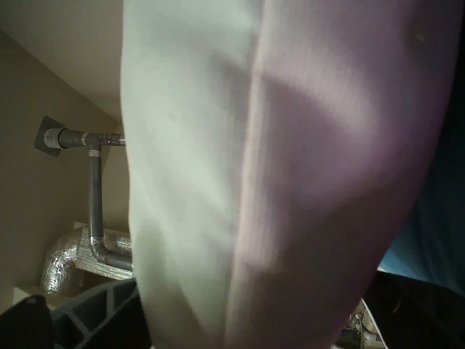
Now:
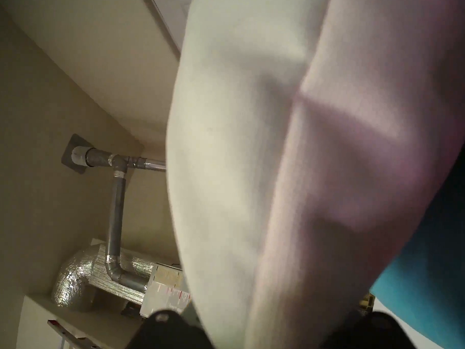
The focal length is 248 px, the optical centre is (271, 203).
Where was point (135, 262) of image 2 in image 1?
[120, 242]
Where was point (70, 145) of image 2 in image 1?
[41, 128]
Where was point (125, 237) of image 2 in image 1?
[107, 217]
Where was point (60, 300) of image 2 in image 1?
[50, 287]
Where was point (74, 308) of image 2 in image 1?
[64, 293]
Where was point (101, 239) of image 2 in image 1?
[83, 221]
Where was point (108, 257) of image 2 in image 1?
[92, 239]
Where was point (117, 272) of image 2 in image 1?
[102, 253]
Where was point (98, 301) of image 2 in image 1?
[87, 284]
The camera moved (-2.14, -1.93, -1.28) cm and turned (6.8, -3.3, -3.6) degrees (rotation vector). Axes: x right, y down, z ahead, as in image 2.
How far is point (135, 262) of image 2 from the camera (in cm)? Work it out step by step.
In image 1: (120, 242)
Lens distortion: too large to triangulate
Depth ≈ 177.8 cm
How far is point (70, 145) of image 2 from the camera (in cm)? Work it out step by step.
In image 1: (41, 128)
Lens distortion: too large to triangulate
Depth ≈ 187.5 cm
